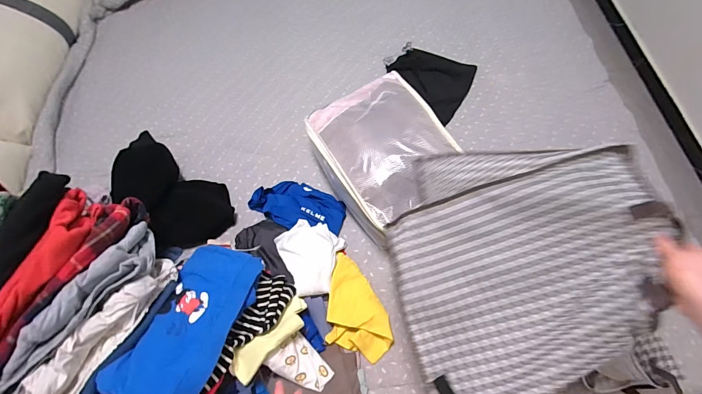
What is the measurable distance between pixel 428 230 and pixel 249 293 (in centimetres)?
43.7

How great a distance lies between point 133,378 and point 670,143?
89.97 inches

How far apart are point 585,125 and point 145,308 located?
1.34m

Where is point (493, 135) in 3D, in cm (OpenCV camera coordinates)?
(45.6, -19.7, 108.5)

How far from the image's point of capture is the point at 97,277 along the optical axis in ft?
2.33

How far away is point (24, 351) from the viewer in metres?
0.64

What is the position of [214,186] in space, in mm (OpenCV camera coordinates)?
(-422, -33, 1054)

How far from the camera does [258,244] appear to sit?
98.6cm

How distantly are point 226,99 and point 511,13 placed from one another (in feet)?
3.63

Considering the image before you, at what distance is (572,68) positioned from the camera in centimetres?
116.3

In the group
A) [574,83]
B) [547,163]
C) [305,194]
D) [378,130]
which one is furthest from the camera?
[574,83]

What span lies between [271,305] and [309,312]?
0.374 feet

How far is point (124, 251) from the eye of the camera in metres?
0.74

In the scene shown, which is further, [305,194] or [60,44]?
[60,44]

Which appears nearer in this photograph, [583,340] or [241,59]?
[583,340]

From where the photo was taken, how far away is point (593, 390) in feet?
2.54

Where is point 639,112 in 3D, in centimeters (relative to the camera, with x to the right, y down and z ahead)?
(154.2, -45.4, 181.6)

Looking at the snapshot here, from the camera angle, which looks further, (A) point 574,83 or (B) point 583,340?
(A) point 574,83

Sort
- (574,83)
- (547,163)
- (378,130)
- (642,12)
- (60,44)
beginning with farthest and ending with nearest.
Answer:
(642,12) → (60,44) → (574,83) → (378,130) → (547,163)

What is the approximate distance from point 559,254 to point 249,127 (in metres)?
0.98

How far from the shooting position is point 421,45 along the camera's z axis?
1.24m

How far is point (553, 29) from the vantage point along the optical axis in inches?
48.13

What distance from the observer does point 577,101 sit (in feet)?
3.67
